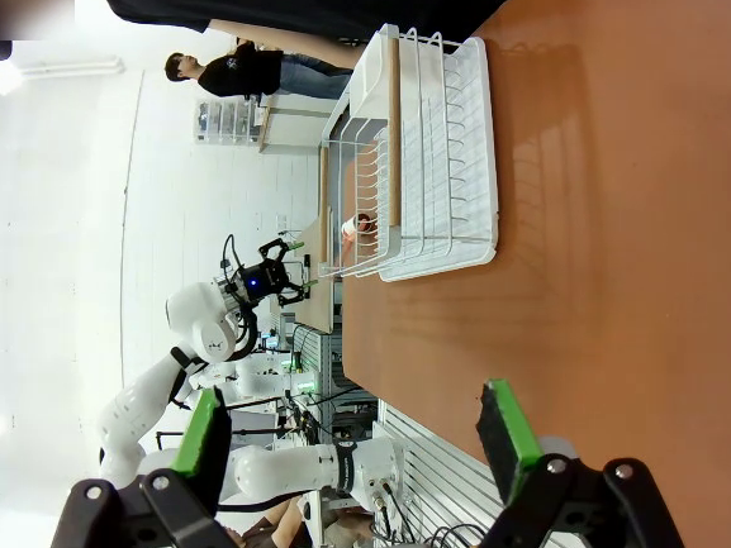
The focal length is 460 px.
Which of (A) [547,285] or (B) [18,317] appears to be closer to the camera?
(A) [547,285]

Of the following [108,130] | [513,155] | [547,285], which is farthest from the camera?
[108,130]

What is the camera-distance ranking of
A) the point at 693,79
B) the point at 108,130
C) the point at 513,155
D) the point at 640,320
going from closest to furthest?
1. the point at 693,79
2. the point at 640,320
3. the point at 513,155
4. the point at 108,130

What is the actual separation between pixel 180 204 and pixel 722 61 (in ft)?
10.961

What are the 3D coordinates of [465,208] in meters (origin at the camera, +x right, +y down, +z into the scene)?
(0.151, -0.099, 0.675)

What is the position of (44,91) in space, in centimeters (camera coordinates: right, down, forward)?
(-258.0, -148.4, 285.1)

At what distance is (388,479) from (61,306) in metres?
2.904

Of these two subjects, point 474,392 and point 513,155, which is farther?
point 474,392

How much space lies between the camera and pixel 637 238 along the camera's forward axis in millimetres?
350

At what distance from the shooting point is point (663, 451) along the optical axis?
30.3cm

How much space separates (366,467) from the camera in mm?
978

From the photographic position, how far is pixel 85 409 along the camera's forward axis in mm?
2790

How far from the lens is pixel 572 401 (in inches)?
16.85

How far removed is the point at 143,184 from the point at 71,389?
1.602m

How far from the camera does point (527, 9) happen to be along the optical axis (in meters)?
0.486

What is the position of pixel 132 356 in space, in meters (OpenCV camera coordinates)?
(-1.662, 0.583, 2.947)

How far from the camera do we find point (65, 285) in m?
2.825

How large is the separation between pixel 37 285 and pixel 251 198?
1.768m

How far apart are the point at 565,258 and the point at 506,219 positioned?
12.9cm

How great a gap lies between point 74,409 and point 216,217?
1792 millimetres

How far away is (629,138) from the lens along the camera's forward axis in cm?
35.4

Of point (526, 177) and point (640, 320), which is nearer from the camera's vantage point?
point (640, 320)

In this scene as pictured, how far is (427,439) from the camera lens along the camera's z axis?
2.818 feet
